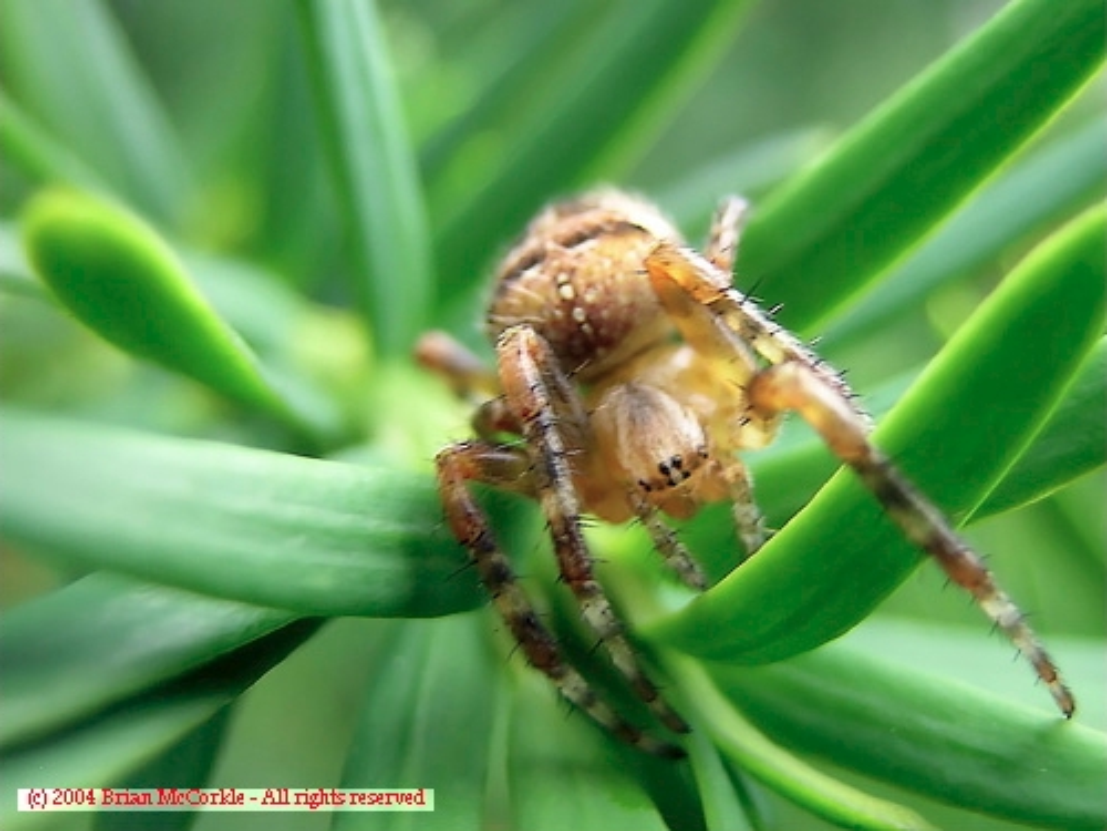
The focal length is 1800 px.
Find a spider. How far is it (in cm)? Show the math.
Position in the image: (647, 424)
Edge pixels: (492, 300), (1068, 712)
Span in pixels = √((1068 - 492)² + (712 - 300)²) = 708 px
Actual span ≈ 1.3 cm
Depth = focal length × actual span / span in pixels = 1800 × 1.3 / 708 = 3.3 cm
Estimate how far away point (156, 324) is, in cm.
2.6
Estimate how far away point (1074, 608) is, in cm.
3.3
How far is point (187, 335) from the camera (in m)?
0.03
